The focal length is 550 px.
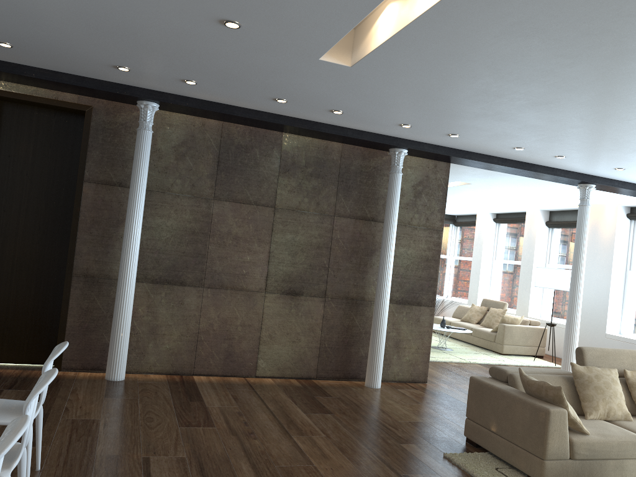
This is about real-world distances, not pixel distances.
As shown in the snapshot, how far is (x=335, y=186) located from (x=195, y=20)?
10.9ft

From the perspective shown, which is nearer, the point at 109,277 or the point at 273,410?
the point at 273,410

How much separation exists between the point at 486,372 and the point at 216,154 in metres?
5.27

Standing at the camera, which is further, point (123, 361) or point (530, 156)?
point (530, 156)

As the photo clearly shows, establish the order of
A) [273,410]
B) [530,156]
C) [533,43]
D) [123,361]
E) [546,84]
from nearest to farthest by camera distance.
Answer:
[533,43], [546,84], [273,410], [123,361], [530,156]

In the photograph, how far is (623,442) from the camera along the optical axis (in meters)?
4.25

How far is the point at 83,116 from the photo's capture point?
602 centimetres

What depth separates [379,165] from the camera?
692 centimetres

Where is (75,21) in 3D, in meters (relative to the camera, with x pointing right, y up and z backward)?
(-1.75, 1.57, -3.97)

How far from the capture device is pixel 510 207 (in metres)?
12.2

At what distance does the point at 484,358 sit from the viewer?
9596 millimetres

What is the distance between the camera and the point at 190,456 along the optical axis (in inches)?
154

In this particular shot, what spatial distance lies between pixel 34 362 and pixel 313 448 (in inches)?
134

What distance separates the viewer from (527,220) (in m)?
12.2

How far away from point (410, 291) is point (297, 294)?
152 cm

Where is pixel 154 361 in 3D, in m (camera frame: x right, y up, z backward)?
(-1.80, -1.35, -6.07)

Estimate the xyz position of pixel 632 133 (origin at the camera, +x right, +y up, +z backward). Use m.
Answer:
(3.00, 1.00, -5.25)

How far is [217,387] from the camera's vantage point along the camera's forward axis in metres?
5.84

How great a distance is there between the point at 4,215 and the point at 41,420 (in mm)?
3174

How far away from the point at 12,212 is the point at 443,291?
11.9 m

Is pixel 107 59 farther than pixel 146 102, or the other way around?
pixel 146 102

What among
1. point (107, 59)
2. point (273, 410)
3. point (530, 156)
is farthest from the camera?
point (530, 156)

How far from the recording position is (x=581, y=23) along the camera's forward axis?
3135 mm
